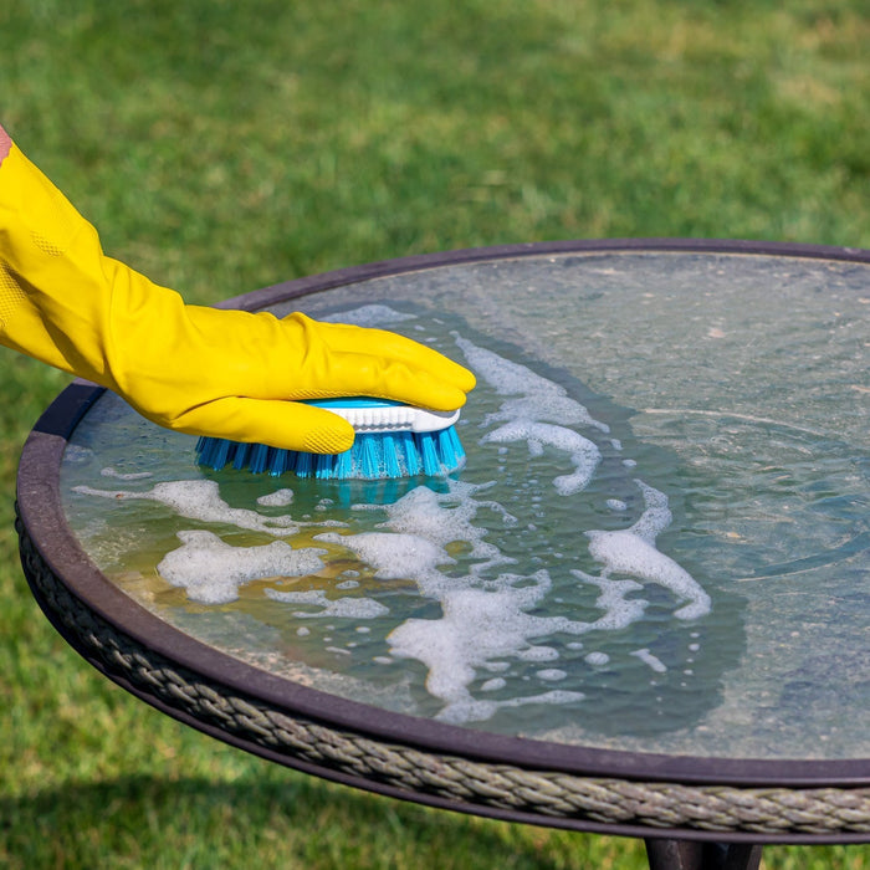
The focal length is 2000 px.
**What would the scrub brush at pixel (368, 453) measure tip to tip?**
It measures roughly 0.141 meters.

